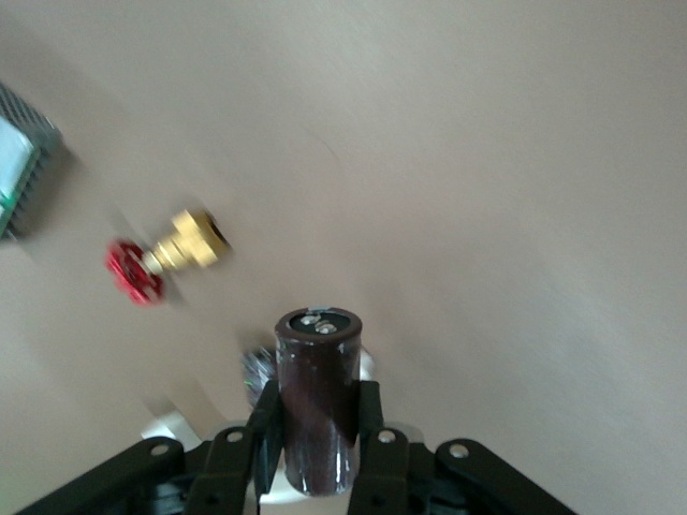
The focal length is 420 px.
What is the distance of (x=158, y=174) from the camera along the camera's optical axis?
30.4 centimetres

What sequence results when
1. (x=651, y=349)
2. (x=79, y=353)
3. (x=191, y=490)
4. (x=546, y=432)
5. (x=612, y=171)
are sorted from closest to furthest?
(x=191, y=490) < (x=612, y=171) < (x=651, y=349) < (x=546, y=432) < (x=79, y=353)

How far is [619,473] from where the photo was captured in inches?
12.29

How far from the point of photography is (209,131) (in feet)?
0.950

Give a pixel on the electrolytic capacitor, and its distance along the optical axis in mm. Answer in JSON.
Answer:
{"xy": [318, 413], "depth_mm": 140}

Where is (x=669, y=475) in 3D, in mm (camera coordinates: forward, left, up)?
(307, -239, -159)

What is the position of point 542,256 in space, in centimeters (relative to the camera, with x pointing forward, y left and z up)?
(27.9, -13.2, 0.3)

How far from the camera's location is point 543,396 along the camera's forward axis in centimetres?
30.5

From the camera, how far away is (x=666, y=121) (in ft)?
0.814

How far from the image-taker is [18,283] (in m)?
0.348

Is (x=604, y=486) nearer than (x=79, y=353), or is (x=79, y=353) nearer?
(x=604, y=486)

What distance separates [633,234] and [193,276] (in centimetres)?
31.0

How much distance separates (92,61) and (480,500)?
34.6cm

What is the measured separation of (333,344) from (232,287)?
0.664 feet

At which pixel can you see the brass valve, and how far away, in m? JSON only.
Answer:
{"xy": [172, 255], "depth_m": 0.291}

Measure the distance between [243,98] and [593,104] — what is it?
22.3 centimetres

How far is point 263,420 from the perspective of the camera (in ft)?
0.424

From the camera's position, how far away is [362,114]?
0.894 ft

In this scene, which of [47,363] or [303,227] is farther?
[47,363]
